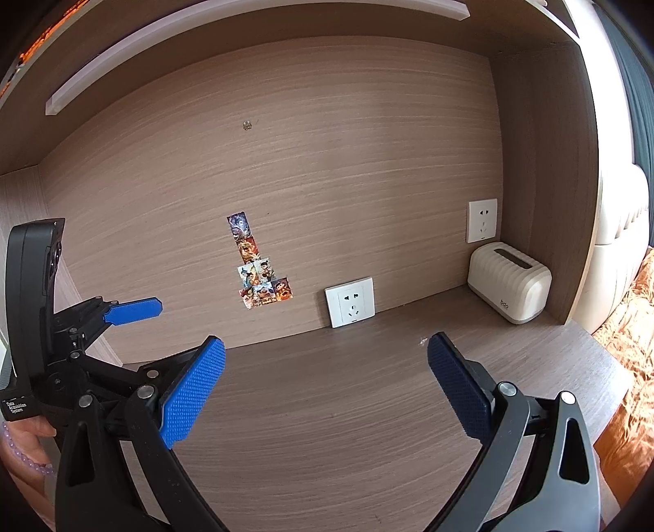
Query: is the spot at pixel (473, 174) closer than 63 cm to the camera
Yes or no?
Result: yes
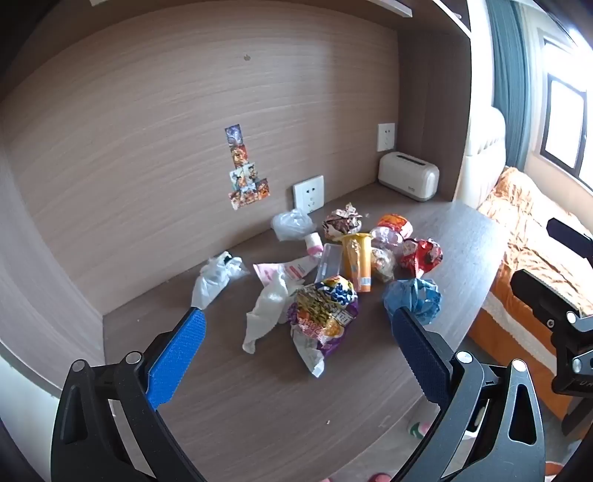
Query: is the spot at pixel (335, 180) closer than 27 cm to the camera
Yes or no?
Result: no
